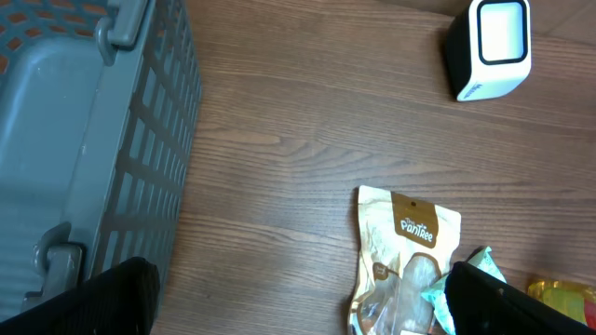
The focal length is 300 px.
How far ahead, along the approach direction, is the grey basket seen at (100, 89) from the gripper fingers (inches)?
3.5
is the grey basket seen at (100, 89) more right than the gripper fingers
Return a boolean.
false
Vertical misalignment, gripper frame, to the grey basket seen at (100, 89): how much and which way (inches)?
1.6 up
